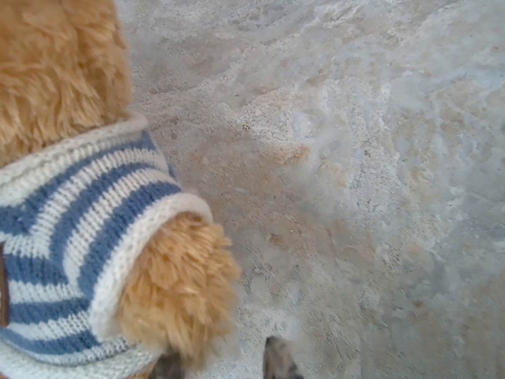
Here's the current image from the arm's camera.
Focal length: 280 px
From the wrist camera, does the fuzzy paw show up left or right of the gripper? left
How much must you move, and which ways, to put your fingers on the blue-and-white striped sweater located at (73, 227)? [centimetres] left 4.3; up 3.9; forward 1.3
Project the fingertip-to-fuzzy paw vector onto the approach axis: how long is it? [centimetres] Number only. 0.5
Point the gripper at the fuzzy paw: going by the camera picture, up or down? up
